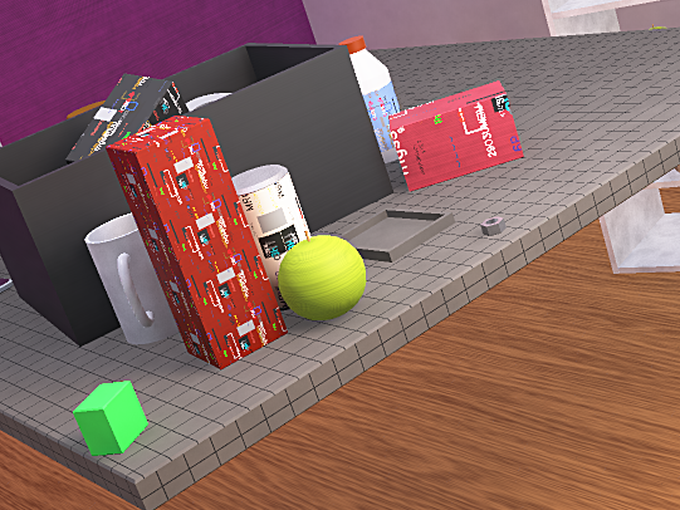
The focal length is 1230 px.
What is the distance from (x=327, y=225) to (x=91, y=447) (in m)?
0.439

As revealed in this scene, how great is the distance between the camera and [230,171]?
4.130 ft

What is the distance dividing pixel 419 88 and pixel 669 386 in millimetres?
937

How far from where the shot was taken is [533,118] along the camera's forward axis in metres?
1.443

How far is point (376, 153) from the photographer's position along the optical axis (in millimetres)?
1334

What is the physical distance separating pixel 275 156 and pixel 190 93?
0.842ft

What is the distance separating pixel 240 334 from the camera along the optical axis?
1.053 metres

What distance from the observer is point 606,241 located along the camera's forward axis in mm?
2896

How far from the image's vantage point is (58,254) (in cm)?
119.0

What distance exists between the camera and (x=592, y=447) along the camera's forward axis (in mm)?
2257

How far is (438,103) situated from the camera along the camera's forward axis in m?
1.349

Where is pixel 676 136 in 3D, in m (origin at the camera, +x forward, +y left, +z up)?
(1.232, -0.334, 0.118)

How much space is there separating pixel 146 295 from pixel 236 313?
136mm

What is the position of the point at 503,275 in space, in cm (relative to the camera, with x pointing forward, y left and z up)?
(110.9, -14.6, -1.9)

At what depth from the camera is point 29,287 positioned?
1335 millimetres

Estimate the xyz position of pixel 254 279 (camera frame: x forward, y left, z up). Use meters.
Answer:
(1.053, 0.073, -0.021)

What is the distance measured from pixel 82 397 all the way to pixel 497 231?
0.404 meters
